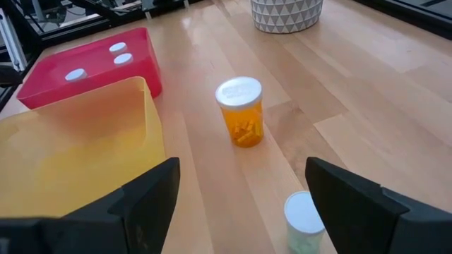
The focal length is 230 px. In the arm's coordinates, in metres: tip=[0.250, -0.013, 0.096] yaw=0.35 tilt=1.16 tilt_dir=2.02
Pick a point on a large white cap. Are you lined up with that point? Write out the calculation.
Large white cap: pixel (304, 219)
Spot straight below the gripper: (266, 241)
Gap right in the picture ≈ 0.026 m
Gap up in the picture ≈ -0.010 m (measured parallel to the ground, though from here the point appears above the landing spot)
Picture right, in the arm's axes = (cos(yaw), sin(yaw)) = (cos(0.35), sin(0.35)) = (0.939, 0.343)
Picture up, in the arm's axes = (-sin(yaw), cos(yaw)) = (-0.343, 0.939)
Move = gap right * picture right + gap up * picture up = 0.026 * (0.939, 0.343) + (-0.010) * (-0.343, 0.939) = (0.028, 0.000) m
Goal = tip + move = (0.250, -0.013) + (0.028, 0.000) = (0.278, -0.013) m
Distance to move = sqrt(0.028^2 + 0.000^2) = 0.028 m
Lined up (within 0.02 m)? 0.028 >= 0.02, so no
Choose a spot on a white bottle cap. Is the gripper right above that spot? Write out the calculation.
White bottle cap: pixel (124, 58)
Spot straight below the gripper: (266, 241)
Gap right in the picture ≈ -0.165 m
Gap up in the picture ≈ 0.233 m
Picture right, in the arm's axes = (cos(yaw), sin(yaw)) = (cos(0.35), sin(0.35)) = (0.939, 0.343)
Picture up, in the arm's axes = (-sin(yaw), cos(yaw)) = (-0.343, 0.939)
Move = gap right * picture right + gap up * picture up = -0.165 * (0.939, 0.343) + 0.233 * (-0.343, 0.939) = (-0.235, 0.162) m
Goal = tip + move = (0.250, -0.013) + (-0.235, 0.162) = (0.015, 0.149) m
Distance to move = sqrt((-0.235)^2 + 0.162^2) = 0.285 m
Lined up (within 0.02 m)? 0.285 >= 0.02, so no
